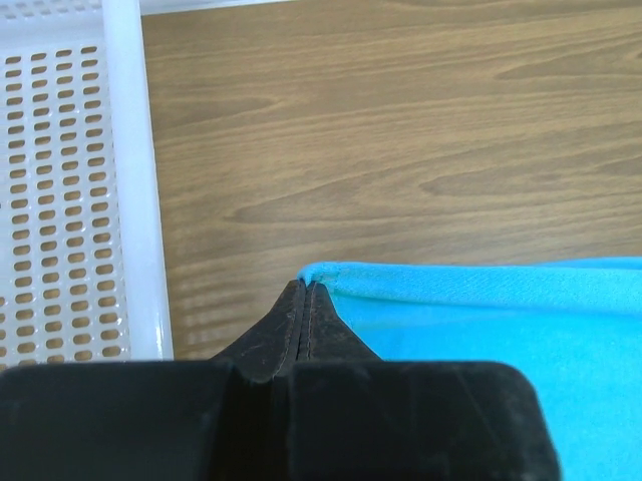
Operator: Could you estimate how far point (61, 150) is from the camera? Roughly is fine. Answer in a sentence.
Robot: The depth is 24 centimetres.
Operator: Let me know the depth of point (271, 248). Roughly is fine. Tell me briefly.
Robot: Roughly 24 centimetres.
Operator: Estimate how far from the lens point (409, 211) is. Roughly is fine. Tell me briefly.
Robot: Depth: 24 centimetres.
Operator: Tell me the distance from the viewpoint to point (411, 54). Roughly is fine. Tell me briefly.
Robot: Estimated at 26 centimetres.
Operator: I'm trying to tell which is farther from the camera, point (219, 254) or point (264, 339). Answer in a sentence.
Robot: It's point (219, 254).
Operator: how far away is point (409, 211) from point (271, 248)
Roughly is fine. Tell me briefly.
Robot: Straight line: 9 centimetres.
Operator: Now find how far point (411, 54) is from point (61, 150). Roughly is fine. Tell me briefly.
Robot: About 23 centimetres apart.
